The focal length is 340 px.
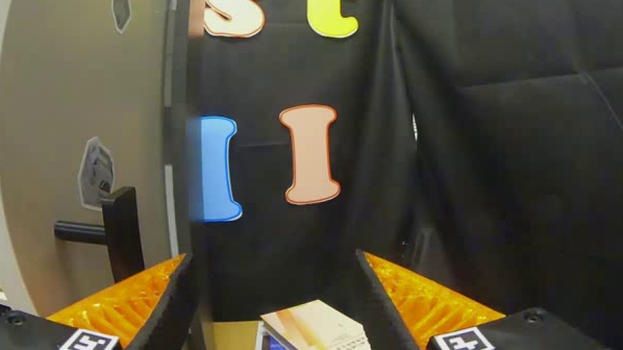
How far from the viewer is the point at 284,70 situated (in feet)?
2.69

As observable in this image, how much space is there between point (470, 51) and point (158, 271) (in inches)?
30.33

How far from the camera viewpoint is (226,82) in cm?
76.8

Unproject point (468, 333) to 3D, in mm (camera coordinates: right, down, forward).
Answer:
(45, 53, 77)

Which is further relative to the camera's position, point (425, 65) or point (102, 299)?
point (425, 65)

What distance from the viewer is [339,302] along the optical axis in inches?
37.62

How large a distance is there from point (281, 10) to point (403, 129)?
0.52 m

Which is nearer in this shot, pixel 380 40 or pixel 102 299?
pixel 102 299

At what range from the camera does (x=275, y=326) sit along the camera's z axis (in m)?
0.67

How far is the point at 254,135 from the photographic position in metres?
0.81

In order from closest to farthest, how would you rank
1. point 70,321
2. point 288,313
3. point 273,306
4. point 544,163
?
point 70,321 → point 544,163 → point 288,313 → point 273,306

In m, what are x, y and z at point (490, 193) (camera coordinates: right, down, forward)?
(0.412, 0.064, 0.693)

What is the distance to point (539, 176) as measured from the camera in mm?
549

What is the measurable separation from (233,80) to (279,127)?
178mm

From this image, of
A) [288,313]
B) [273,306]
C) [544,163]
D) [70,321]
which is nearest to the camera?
[70,321]

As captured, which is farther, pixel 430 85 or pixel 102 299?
pixel 430 85

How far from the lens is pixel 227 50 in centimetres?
76.0

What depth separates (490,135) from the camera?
2.148 feet

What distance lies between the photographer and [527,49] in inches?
20.22

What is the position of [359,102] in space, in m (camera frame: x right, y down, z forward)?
(0.142, -0.231, 0.927)

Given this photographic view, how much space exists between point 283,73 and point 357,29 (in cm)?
29.3

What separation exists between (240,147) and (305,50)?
34.7cm

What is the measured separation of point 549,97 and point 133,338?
68.3 centimetres
